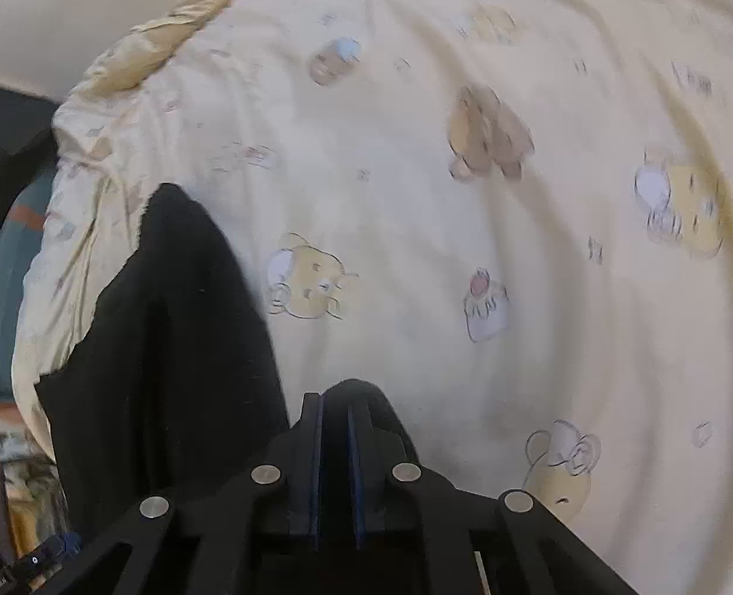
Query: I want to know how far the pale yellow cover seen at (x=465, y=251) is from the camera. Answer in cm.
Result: 17.2
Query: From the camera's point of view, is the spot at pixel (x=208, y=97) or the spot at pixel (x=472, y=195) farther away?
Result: spot at pixel (x=208, y=97)
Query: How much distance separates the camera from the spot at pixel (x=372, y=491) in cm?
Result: 7.7
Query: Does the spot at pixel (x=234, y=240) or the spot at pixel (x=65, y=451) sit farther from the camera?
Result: spot at pixel (x=65, y=451)
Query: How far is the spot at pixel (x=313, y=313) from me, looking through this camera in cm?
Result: 20.8
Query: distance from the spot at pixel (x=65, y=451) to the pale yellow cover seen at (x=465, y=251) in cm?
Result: 53.2
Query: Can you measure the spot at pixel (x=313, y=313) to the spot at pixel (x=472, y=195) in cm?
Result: 10.9
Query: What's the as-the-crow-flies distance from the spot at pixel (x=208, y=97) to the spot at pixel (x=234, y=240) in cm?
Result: 24.9
